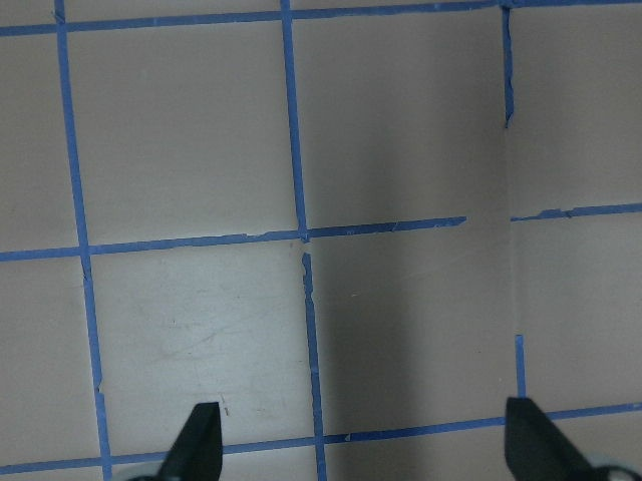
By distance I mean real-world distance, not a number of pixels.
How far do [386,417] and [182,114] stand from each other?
410 millimetres

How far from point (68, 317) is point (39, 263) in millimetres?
66

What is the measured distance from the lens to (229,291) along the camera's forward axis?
517 mm

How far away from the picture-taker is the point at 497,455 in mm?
549

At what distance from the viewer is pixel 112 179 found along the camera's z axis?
0.502m

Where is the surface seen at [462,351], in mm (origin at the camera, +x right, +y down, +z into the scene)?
(161, 126, 539)

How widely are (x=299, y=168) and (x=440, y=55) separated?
0.659 feet

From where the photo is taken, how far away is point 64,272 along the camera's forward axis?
505 mm

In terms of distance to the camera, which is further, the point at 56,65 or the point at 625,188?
the point at 625,188

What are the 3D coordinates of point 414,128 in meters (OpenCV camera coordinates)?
(0.101, -0.127, 0.518)

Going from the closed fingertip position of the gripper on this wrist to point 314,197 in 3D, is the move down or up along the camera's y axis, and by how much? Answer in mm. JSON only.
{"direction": "up", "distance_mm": 107}

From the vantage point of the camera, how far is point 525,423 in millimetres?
129

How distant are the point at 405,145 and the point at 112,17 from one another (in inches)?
13.45

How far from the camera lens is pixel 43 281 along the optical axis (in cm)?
50.4

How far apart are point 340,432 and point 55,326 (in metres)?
0.338

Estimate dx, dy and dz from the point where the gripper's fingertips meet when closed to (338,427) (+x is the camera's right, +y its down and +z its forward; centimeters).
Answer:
(0.5, 15.6, 37.5)

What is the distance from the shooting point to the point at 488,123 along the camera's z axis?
1.717 feet

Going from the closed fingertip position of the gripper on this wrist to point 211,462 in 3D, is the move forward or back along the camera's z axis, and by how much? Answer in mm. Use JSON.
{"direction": "back", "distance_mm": 27}

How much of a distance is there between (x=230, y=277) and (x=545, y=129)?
1.288 feet

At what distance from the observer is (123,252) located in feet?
1.665

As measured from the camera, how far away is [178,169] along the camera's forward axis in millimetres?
505

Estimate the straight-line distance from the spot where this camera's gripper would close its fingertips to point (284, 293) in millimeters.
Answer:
365

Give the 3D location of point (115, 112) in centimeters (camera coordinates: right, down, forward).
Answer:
(-22.2, -13.9, 49.7)
